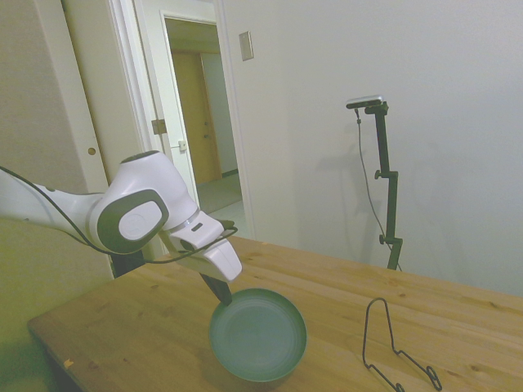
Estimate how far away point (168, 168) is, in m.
0.532
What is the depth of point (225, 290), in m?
0.651
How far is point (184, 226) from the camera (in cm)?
55.2
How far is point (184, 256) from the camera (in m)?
0.634
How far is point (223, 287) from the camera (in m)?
0.644
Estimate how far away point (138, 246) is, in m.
0.488
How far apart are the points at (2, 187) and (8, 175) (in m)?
0.028
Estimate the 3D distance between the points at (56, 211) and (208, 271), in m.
0.270
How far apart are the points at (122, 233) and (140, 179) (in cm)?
9.0
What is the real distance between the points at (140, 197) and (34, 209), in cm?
16.4
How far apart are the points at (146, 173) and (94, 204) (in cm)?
9.2
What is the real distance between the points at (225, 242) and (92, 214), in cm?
21.1
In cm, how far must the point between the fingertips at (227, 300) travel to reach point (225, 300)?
1.9
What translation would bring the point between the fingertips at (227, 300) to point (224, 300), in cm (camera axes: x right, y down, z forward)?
-0.5, -0.6, -1.9
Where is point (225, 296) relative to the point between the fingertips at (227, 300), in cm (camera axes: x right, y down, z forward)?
-0.3, -1.6, -1.9
